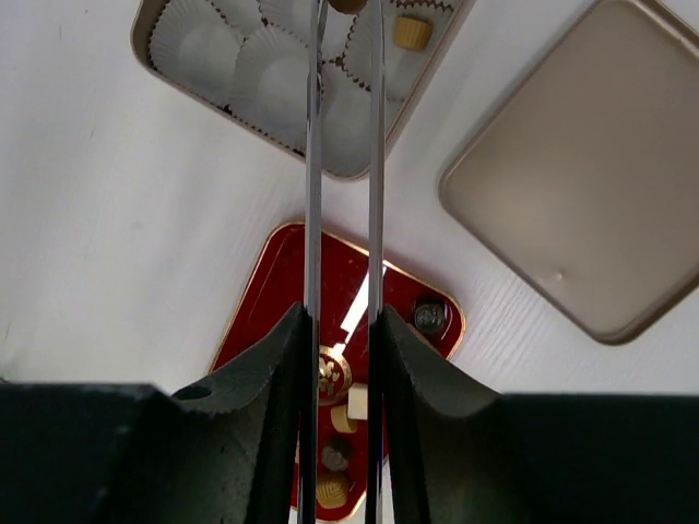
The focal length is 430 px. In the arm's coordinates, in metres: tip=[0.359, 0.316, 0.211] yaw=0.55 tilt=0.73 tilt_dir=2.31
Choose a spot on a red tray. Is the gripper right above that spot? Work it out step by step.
Red tray: at (275, 286)
Spot straight below the gripper: (388, 246)
Offset right in the picture ≈ -0.092 m
Offset up in the picture ≈ -0.035 m
Picture right, in the arm's axes = (cos(yaw), sin(yaw)) = (cos(0.55), sin(0.55)) = (0.853, 0.523)
Picture up, in the arm's axes = (-sin(yaw), cos(yaw)) = (-0.523, 0.853)
Move = offset right · picture right + offset up · picture up = -0.092 · (0.853, 0.523) + (-0.035) · (-0.523, 0.853) = (-0.060, -0.078) m
Target = tip + move = (0.359, 0.316) + (-0.060, -0.078) = (0.299, 0.238) m
Length of the move = √((-0.060)² + (-0.078)²) = 0.098 m
Lined up (within 0.02 m)? 0.098 ≥ 0.02, so no
